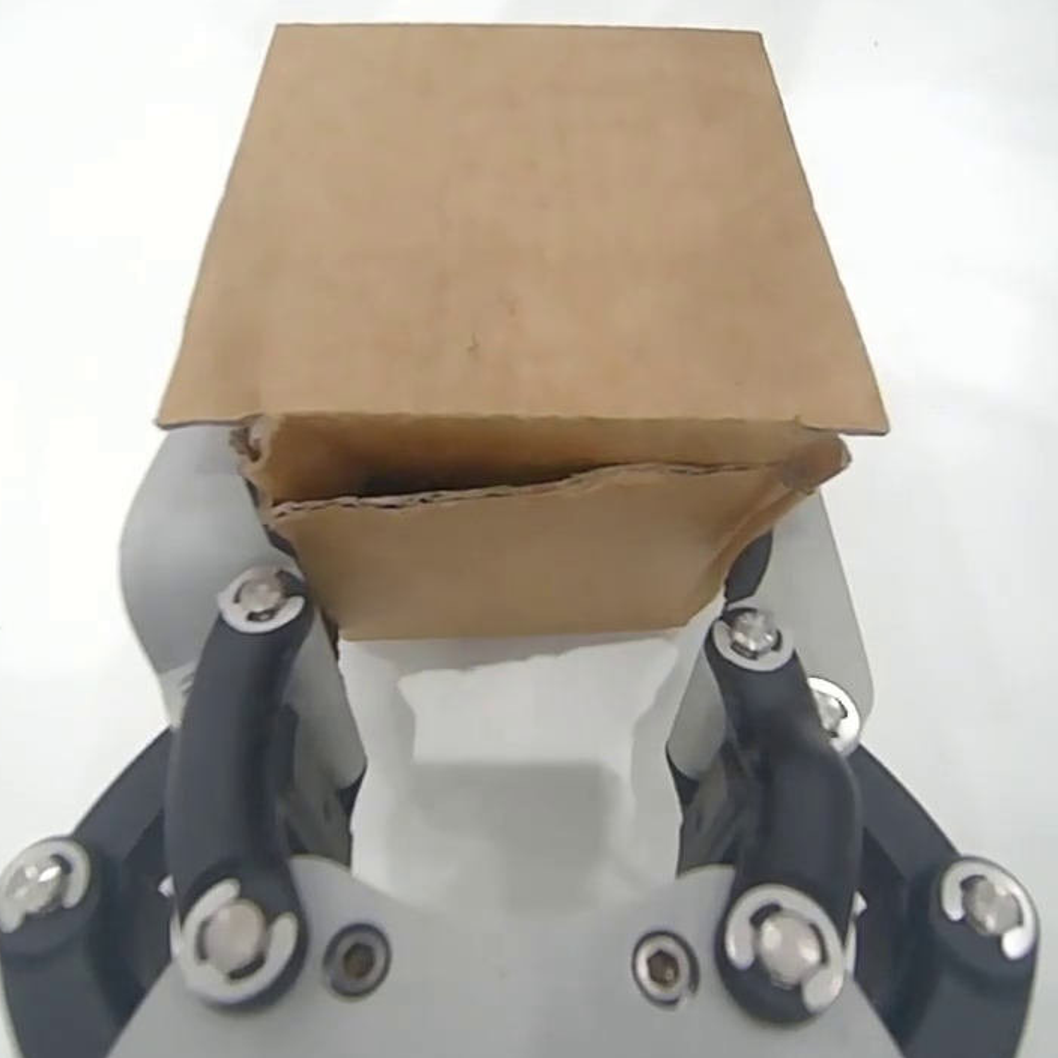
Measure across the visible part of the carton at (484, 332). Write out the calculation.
Actual size ≈ 8.3 cm
Endpoints: (184, 332), (860, 332)
Size in pixels = 860 - 184 = 676 px
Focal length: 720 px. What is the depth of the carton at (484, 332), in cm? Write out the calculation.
Depth = focal length × actual size / size in pixels = 720 × 8.3 / 676 = 8.8 cm
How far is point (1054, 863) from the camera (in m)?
0.14
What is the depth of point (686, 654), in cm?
15.9
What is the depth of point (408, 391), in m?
0.08
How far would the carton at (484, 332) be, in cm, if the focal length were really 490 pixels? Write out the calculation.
Depth = focal length × actual size / size in pixels = 490 × 8.3 / 676 = 6.0 cm
